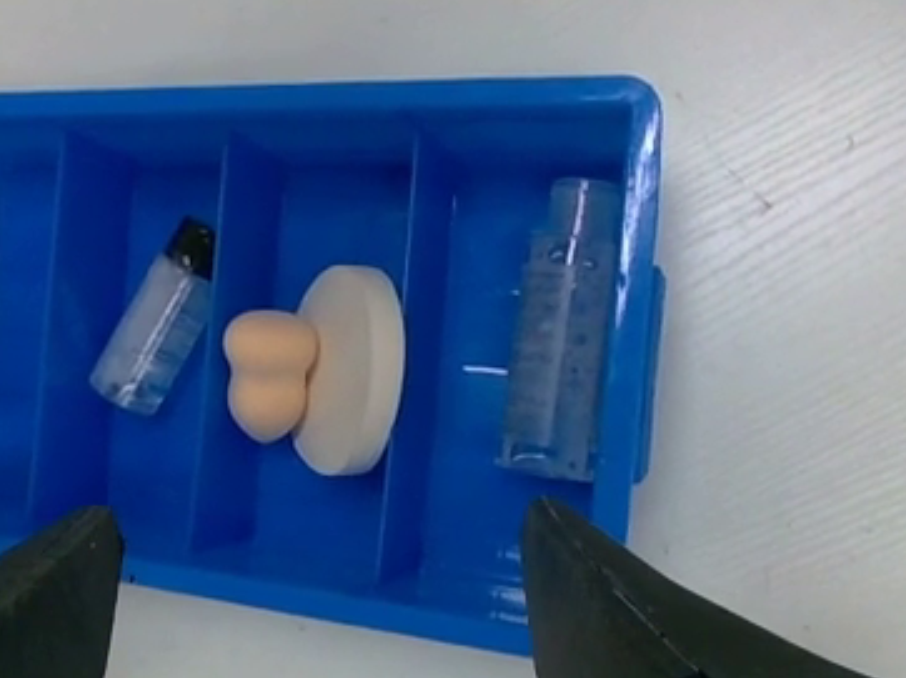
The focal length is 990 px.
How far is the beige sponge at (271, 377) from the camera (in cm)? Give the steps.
Actual size ≈ 5.5 cm
Edges: (271, 311), (271, 441)
Size in pixels = 441 − 311 = 130 px
Distance = focal length × actual size ÷ size in pixels = 990 × 5.5 ÷ 130 = 41.9 cm
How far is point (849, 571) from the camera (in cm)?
37.8
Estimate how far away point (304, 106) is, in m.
0.376
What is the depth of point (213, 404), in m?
0.415
